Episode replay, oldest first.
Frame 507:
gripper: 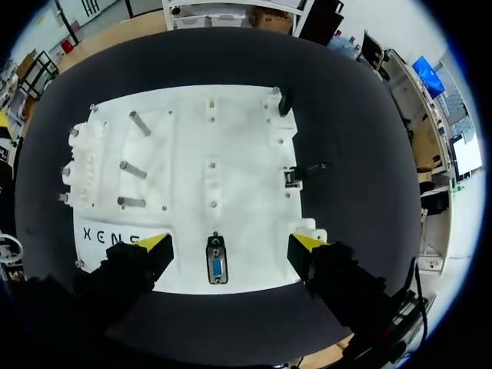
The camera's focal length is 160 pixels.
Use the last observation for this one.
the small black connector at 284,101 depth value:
14.6 cm
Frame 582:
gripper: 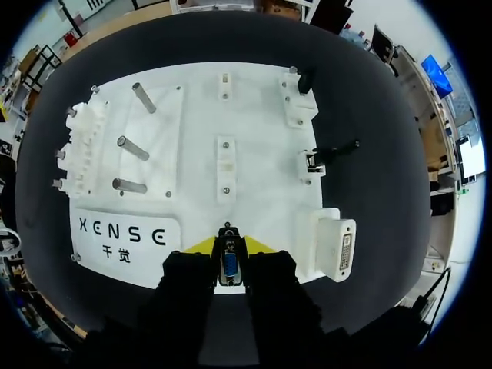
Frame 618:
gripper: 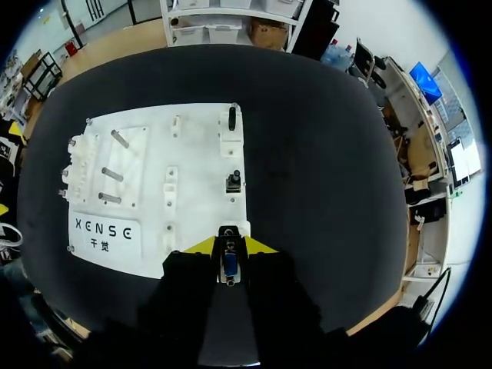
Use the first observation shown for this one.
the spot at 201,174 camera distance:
16.3 cm
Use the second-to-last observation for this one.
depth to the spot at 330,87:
17.6 cm
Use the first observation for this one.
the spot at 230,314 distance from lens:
13.9 cm
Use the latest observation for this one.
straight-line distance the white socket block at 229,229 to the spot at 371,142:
36.9 cm
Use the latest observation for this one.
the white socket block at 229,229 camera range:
11.6 cm
